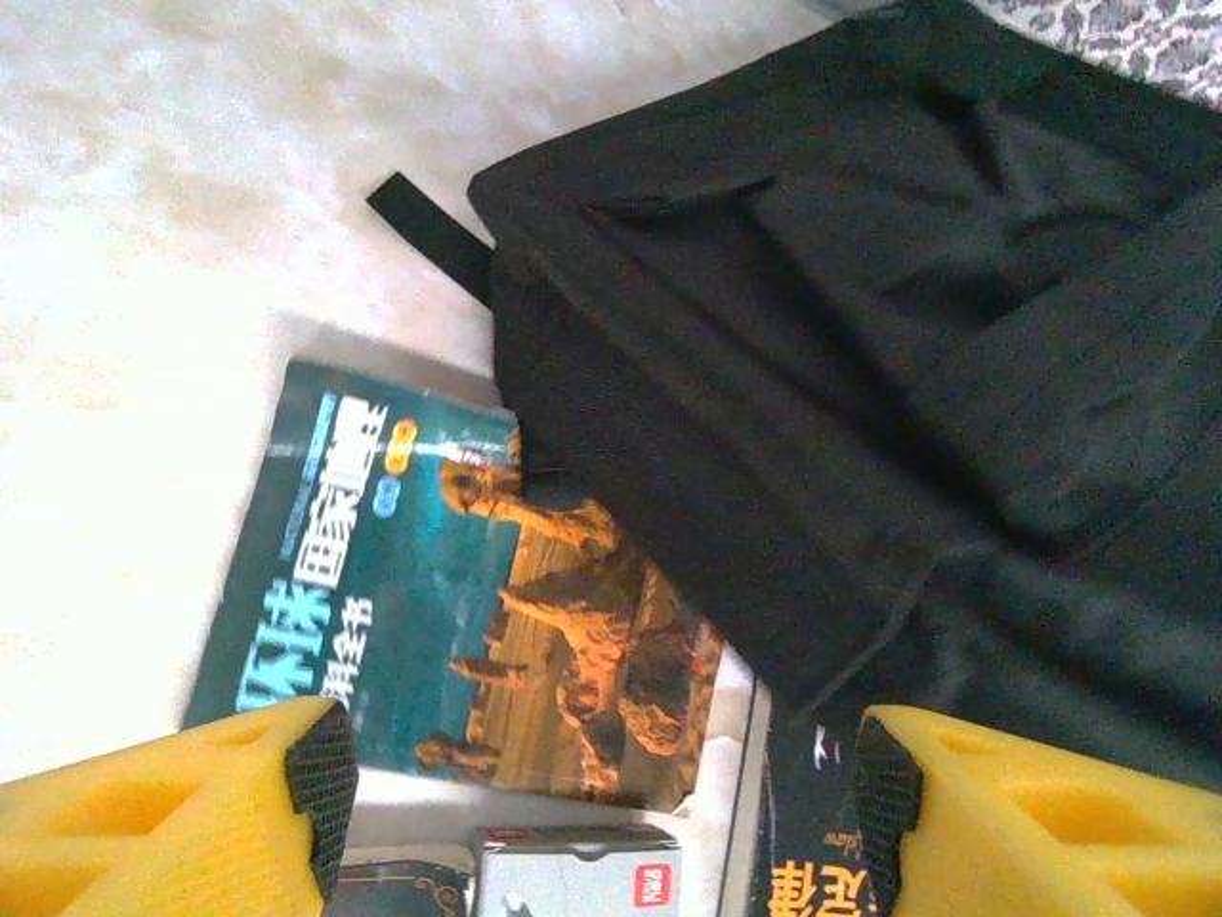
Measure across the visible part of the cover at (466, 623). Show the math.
Actual size ≈ 15.7 cm
Edges: (433, 776), (512, 418)
Apparent size = sqrt((512 - 433)^2 + (776 - 418)^2) = 367 px
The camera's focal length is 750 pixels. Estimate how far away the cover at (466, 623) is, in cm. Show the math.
Distance from the camera = focal length * actual size / apparent size = 750 * 15.7 / 367 = 32.1 cm
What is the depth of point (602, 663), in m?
0.343
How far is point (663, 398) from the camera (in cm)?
27.3
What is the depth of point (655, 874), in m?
0.307
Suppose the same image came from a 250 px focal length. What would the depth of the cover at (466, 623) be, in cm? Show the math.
Distance from the camera = focal length * actual size / apparent size = 250 * 15.7 / 367 = 10.7 cm
